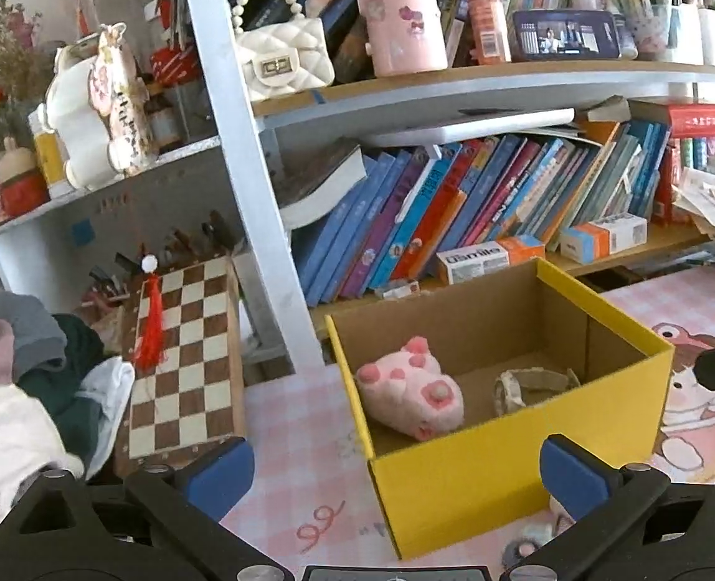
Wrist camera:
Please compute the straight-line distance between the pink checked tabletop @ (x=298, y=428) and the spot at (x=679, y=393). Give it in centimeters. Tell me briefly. Approximately 41.2 cm.
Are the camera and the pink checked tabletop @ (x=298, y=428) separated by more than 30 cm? yes
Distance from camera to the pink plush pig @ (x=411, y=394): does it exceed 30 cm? yes
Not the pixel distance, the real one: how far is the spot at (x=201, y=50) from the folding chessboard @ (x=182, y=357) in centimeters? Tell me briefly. It comes to 33.6 cm.
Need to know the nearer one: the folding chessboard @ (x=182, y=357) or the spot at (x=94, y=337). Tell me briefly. Going with the folding chessboard @ (x=182, y=357).
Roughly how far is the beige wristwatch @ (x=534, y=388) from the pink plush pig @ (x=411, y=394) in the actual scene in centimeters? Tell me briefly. Roughly 14.0 cm.
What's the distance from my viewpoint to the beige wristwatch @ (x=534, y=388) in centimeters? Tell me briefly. 44.6 cm from the camera.
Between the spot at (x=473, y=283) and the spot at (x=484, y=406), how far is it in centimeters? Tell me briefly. 12.7 cm
